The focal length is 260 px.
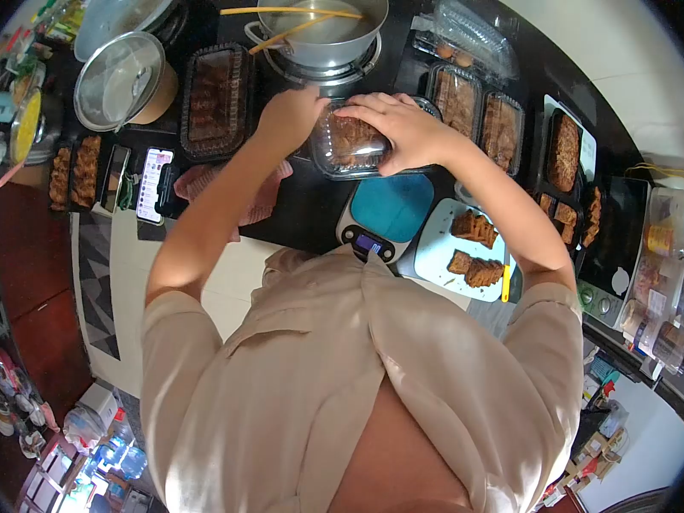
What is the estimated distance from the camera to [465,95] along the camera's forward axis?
1.427 feet

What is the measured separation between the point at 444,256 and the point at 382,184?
21.8cm

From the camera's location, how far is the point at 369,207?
0.494m

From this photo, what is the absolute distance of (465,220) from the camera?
1.664 ft

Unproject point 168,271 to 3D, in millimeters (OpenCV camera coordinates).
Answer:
(-191, 15, 247)

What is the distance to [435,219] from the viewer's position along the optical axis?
1.741 feet

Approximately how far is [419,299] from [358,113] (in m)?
0.241

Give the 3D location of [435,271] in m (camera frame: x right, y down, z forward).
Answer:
(0.209, 0.034, 0.563)

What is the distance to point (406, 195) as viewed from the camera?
0.485m

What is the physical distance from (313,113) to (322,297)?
0.242m

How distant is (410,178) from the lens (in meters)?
0.471

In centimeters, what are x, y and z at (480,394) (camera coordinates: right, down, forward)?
(11.6, 11.4, 17.5)

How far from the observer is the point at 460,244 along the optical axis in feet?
1.807

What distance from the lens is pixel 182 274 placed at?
0.255m

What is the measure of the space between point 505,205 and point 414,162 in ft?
0.420

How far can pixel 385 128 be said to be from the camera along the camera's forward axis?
1.022 feet

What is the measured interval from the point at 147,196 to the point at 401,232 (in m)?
0.553

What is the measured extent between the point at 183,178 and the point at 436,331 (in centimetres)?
48.8
